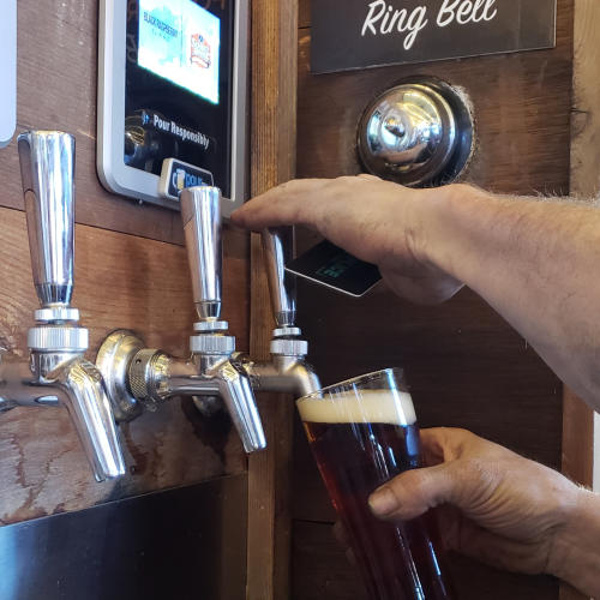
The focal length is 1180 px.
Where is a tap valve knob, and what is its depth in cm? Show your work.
Position in the image: (49, 211)
Opposite edges: (45, 131), (55, 307)
Size in pixels = √((55 − 45)² + (307 − 131)²) = 176 px
Actual size ≈ 9.0 cm
Distance from the camera = focal length × actual size / size in pixels = 1180 × 9.0 / 176 = 60.3 cm
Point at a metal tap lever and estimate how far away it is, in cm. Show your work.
Position in the image: (55, 301)
Opposite edges: (34, 131), (99, 479)
Size in pixels = √((99 − 34)² + (479 − 131)²) = 354 px
Actual size ≈ 18.0 cm
Distance from the camera = focal length × actual size / size in pixels = 1180 × 18.0 / 354 = 60.0 cm
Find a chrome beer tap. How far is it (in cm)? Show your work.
Position in the image: (207, 340)
Opposite edges: (180, 395), (204, 186)
Size in pixels = √((204 − 180)² + (395 − 186)²) = 210 px
Actual size ≈ 12.8 cm
Distance from the camera = focal length × actual size / size in pixels = 1180 × 12.8 / 210 = 71.9 cm
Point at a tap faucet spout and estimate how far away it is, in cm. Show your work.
Position in the image: (91, 417)
Opposite edges: (72, 360), (112, 477)
Size in pixels = √((112 − 72)² + (477 − 360)²) = 124 px
Actual size ≈ 6.2 cm
Distance from the camera = focal length × actual size / size in pixels = 1180 × 6.2 / 124 = 59.0 cm
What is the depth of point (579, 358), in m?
0.64
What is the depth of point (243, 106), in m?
0.87
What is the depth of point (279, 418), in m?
0.89
